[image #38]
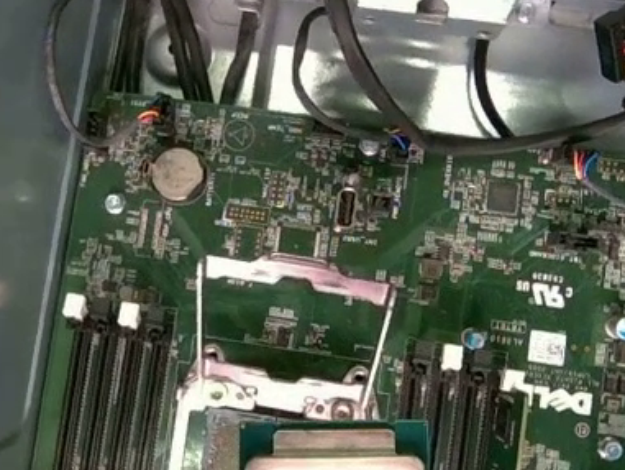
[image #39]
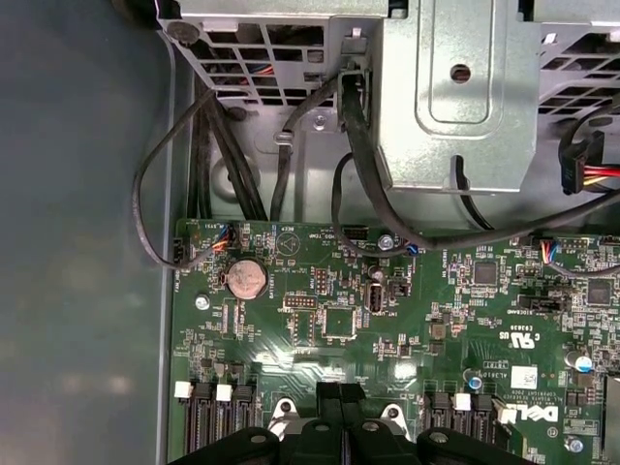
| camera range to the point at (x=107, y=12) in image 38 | 10.2 inches |
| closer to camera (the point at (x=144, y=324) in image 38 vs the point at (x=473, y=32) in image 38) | the point at (x=473, y=32) in image 38 |
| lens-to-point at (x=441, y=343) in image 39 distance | 7.8 inches |
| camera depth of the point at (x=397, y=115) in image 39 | 4.6 inches |
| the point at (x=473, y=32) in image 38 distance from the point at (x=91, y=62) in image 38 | 5.9 inches |
